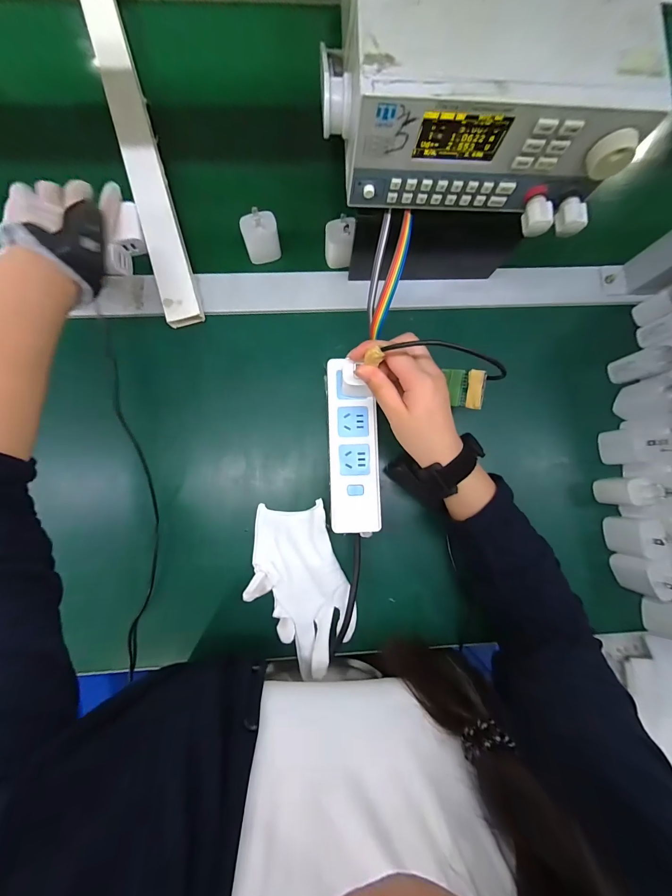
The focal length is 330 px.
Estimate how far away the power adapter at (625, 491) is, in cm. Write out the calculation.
Endpoints: (592, 491), (665, 491)
Real size ≈ 8.3 cm
Apparent size = 665 - 592 = 73 px
Distance = focal length * real size / apparent size = 330 * 8.3 / 73 = 37.5 cm
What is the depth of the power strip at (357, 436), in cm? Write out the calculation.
Endpoints: (349, 359), (354, 534)
Real size ≈ 19.8 cm
Apparent size = sqrt((354 - 349)^2 + (534 - 359)^2) = 175 px
Distance = focal length * real size / apparent size = 330 * 19.8 / 175 = 37.3 cm
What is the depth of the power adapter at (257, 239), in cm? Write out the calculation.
Endpoints: (253, 206), (269, 263)
Real size ≈ 7.0 cm
Apparent size = sqrt((269 - 253)^2 + (263 - 206)^2) = 59 px
Distance = focal length * real size / apparent size = 330 * 7.0 / 59 = 39.2 cm
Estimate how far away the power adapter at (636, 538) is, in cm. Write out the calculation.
Endpoints: (603, 535), (667, 541)
Real size ≈ 7.1 cm
Apparent size = sqrt((667 - 603)^2 + (541 - 535)^2) = 64 px
Distance = focal length * real size / apparent size = 330 * 7.1 / 64 = 36.6 cm
